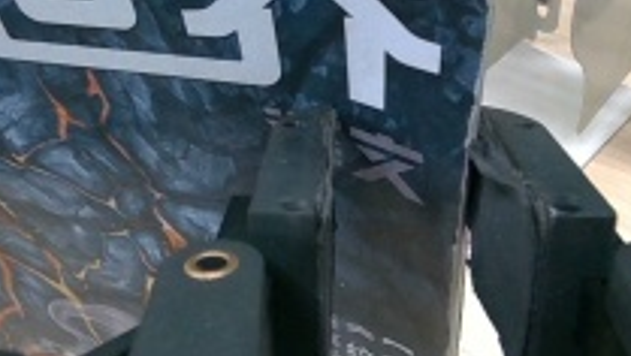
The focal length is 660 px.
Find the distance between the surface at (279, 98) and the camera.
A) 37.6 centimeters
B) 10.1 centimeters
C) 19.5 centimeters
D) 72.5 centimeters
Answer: B
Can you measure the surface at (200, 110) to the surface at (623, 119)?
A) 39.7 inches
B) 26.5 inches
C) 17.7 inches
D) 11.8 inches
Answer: D
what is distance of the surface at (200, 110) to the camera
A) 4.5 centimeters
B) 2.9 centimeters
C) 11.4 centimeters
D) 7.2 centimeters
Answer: C
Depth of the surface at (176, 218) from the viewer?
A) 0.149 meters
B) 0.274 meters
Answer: A
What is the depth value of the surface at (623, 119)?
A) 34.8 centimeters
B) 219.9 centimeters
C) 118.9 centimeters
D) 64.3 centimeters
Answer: A
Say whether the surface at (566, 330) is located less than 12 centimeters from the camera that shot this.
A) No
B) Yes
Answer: B
